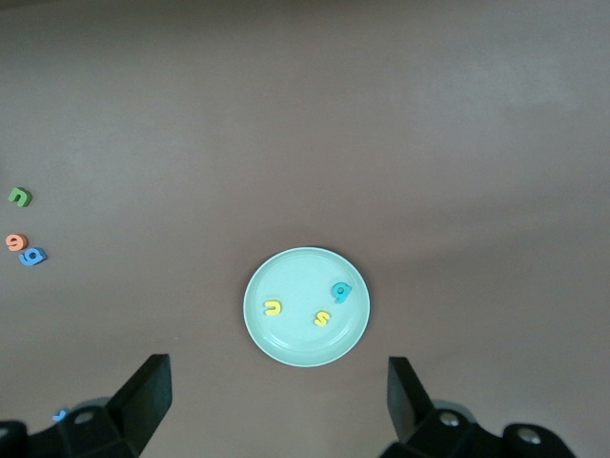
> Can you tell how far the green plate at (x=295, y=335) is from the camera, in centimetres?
60.5 cm
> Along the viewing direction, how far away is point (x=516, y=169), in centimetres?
57.3 cm
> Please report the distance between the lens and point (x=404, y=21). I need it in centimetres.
53.2 cm
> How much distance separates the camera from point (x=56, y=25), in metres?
0.518 m
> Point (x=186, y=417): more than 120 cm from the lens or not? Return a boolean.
False
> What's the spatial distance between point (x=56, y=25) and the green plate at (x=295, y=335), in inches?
22.8 in
